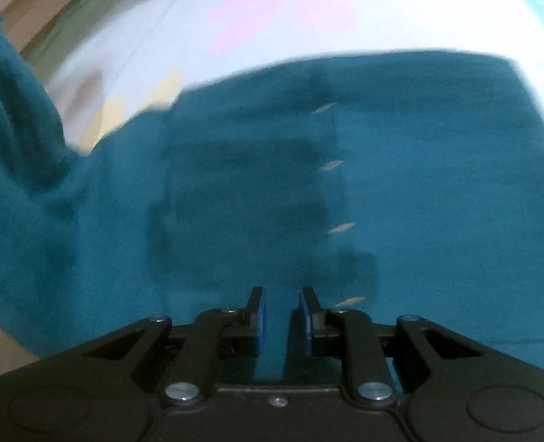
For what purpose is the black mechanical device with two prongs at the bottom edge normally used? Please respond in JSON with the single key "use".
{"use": "grasping and holding objects"}
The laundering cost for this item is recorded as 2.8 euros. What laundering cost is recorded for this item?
2.8 euros
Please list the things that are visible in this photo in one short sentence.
The photo shows a teal piece of fabric, a pale surface with pastel patterns, and a black gripper.
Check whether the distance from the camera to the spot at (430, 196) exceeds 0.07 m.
yes
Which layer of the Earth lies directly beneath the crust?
The mantle
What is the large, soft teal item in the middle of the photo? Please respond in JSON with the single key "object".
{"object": "piece of fabric"}
